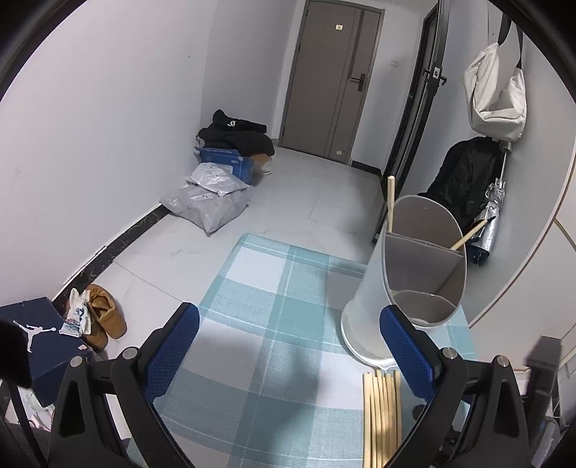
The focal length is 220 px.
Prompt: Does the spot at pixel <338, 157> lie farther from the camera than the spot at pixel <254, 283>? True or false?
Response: True.

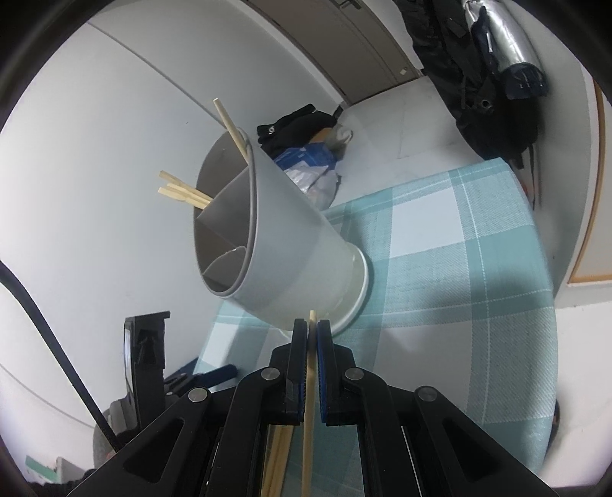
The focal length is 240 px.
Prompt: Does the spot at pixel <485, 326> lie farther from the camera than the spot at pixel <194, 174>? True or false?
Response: False.

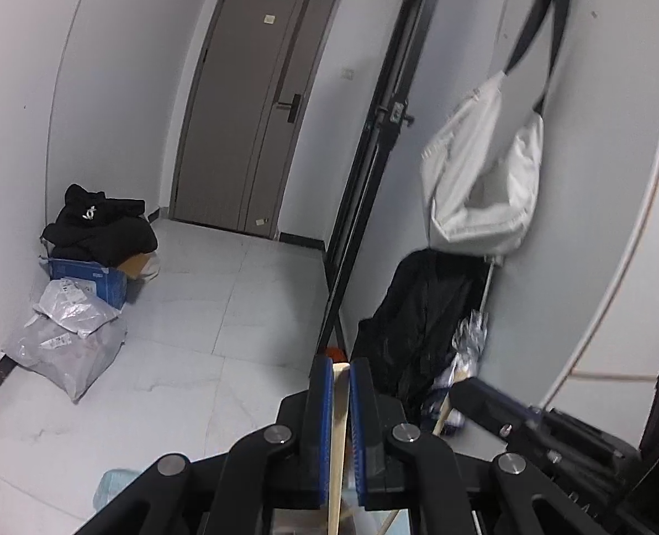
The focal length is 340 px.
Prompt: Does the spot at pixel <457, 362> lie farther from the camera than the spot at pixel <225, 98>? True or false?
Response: False.

